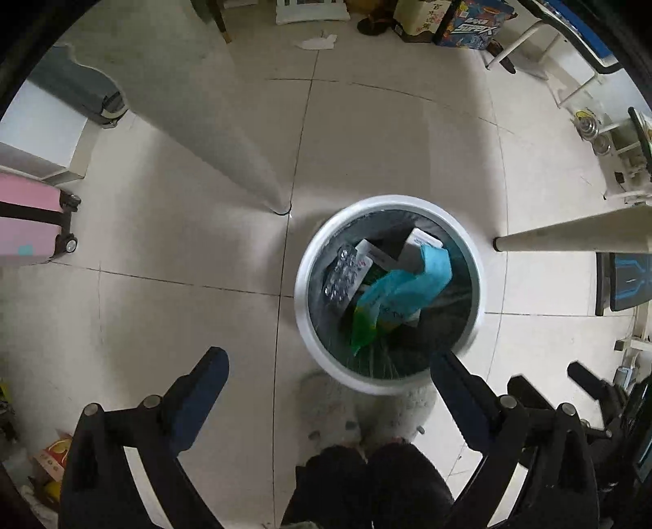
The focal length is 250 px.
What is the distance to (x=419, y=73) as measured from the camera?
527 mm

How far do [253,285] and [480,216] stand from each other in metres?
0.578

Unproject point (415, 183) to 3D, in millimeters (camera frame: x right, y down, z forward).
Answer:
(206, -219, 536)

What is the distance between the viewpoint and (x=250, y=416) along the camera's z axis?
0.531 meters

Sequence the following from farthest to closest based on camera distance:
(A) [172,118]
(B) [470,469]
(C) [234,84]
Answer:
(B) [470,469] → (C) [234,84] → (A) [172,118]

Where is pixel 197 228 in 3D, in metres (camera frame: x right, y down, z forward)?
(-0.299, -0.111, 0.512)

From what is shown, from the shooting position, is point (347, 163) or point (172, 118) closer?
point (172, 118)

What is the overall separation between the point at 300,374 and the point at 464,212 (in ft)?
1.820

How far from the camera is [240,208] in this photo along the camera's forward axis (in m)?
0.516

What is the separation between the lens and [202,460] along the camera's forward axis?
527mm

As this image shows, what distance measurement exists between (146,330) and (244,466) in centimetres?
46.3

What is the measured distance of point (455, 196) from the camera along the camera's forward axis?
0.542 meters

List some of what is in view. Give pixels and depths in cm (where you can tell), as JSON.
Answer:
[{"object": "pink suitcase", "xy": [29, 219]}, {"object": "white carton", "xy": [415, 248], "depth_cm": 31.2}, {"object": "silver blister pack", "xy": [344, 272], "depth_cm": 40.5}, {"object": "crumpled white paper", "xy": [318, 41]}, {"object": "round white trash bin", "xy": [303, 301], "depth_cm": 28.4}]

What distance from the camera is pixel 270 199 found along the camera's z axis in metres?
0.379

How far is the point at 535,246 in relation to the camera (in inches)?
15.70

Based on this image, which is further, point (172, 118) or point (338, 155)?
point (338, 155)

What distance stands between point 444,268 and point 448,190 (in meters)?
0.346

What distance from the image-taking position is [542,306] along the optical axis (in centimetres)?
56.9
